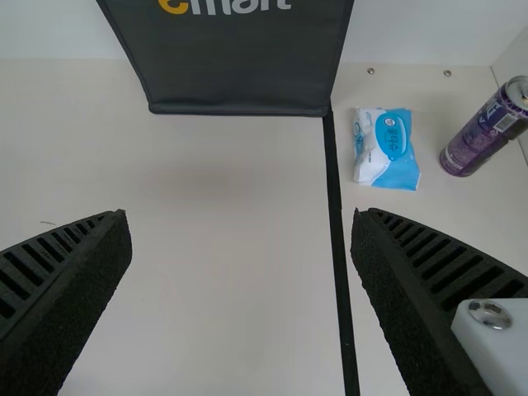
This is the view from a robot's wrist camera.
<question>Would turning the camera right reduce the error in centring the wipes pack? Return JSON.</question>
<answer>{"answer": "yes"}</answer>
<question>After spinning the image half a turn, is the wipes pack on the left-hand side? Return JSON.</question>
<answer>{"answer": "yes"}</answer>
